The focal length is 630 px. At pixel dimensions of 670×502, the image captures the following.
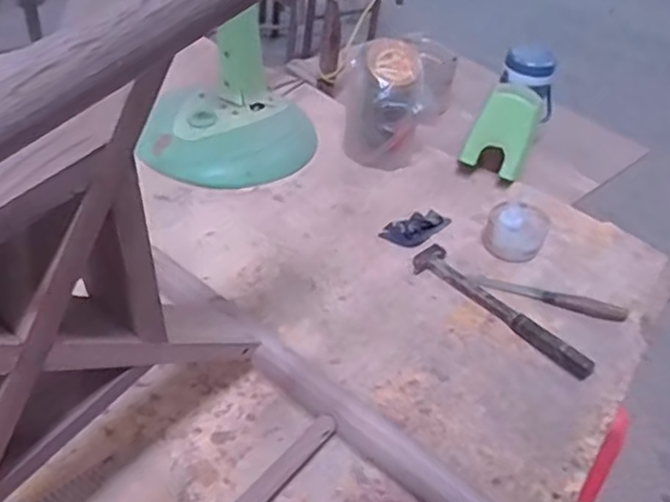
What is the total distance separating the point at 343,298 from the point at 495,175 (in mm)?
411

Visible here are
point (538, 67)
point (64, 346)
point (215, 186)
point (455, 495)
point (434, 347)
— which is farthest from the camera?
point (538, 67)

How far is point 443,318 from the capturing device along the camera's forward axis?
0.83 m

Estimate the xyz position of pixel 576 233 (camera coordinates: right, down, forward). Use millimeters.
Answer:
(394, -29, 1021)

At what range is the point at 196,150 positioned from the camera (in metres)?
1.01

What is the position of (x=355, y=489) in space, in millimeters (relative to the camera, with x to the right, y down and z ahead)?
(20, 241, 631)

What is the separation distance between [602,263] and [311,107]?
2.023 feet

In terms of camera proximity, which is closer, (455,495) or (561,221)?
(455,495)

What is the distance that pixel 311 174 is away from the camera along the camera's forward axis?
1.04m

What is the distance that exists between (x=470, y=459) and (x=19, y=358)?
486 millimetres

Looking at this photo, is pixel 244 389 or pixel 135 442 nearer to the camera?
pixel 135 442

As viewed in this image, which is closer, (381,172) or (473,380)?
(473,380)

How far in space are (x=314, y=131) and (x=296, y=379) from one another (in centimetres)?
59.4

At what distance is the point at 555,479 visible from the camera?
670mm

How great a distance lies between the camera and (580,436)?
28.12 inches

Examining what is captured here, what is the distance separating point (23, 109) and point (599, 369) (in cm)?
79.0

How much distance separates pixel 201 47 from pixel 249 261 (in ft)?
2.08

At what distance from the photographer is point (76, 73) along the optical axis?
0.538 ft

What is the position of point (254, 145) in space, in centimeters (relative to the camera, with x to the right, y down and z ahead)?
(-13.6, -17.7, 105.0)

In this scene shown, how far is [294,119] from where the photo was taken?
111.6cm

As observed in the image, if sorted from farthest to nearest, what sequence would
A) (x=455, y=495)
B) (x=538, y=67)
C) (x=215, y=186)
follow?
(x=538, y=67), (x=215, y=186), (x=455, y=495)

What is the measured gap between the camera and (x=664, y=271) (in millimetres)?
976

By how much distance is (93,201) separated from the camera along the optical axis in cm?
35.5
